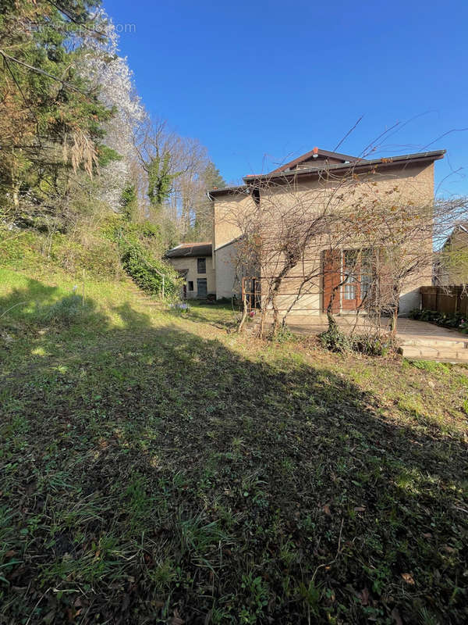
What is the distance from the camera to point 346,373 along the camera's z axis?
3.82 meters

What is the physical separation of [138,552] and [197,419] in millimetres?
1250

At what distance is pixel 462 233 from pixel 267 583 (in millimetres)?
5787

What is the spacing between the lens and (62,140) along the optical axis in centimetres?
491

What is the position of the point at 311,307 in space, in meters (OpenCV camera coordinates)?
(2.53, -0.17, 7.93)

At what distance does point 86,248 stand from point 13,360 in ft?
23.4

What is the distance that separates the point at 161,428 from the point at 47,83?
788cm

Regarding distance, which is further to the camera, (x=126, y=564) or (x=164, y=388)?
(x=164, y=388)

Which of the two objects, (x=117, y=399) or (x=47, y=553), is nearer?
(x=47, y=553)

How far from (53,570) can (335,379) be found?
3419 mm

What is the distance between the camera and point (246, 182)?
5422mm

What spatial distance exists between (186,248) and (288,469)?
61.1 feet

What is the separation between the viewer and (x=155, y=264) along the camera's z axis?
412 inches

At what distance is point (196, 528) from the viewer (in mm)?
1414

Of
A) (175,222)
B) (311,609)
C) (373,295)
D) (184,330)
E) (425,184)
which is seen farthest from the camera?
(175,222)

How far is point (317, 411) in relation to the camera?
8.96ft

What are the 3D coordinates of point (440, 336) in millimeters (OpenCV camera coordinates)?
(4397, 507, 5176)

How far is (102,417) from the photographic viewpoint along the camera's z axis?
240 cm

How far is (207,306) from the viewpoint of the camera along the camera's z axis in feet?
41.6

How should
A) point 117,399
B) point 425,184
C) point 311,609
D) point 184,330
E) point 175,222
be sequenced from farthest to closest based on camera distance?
point 175,222 > point 425,184 > point 184,330 > point 117,399 > point 311,609

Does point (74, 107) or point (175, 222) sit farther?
point (175, 222)

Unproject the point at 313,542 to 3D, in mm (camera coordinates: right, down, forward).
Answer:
(448, 1300, 1375)

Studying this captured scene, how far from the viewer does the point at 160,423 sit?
239cm
